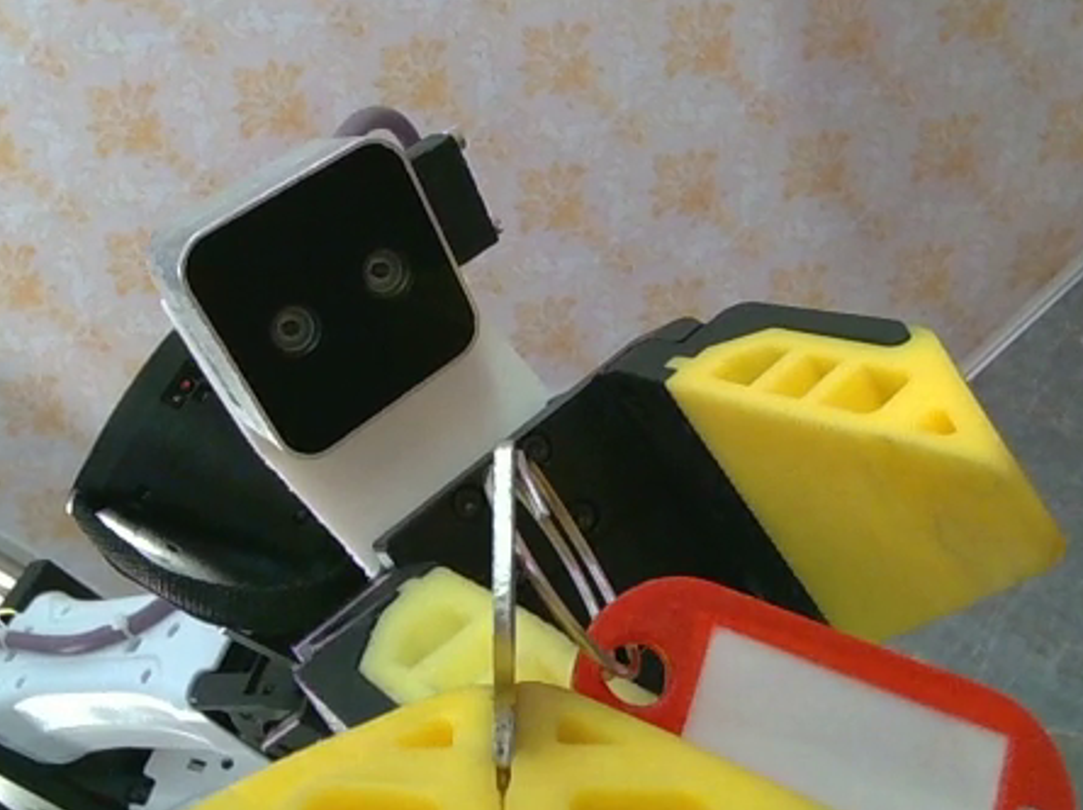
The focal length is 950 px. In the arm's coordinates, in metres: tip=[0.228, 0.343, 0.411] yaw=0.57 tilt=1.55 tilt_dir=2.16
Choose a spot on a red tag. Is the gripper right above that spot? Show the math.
Red tag: at (843, 733)
Going straight down, the gripper lands: below the picture
Error right in the picture ≈ 0.022 m
Error up in the picture ≈ 0.001 m
Picture right, in the arm's axes = (cos(yaw), sin(yaw)) = (cos(0.57), sin(0.57)) = (0.842, 0.540)
Picture up, in the arm's axes = (-sin(yaw), cos(yaw)) = (-0.540, 0.842)
Move = error right × picture right + error up × picture up = 0.022 × (0.842, 0.540) + 0.001 × (-0.540, 0.842) = (0.018, 0.013) m
Target = tip + move = (0.228, 0.343) + (0.018, 0.013) = (0.246, 0.356) m
Distance to move = √(0.018² + 0.013²) = 0.022 m
Lined up (within 0.02 m)? 0.022 ≥ 0.02, so no
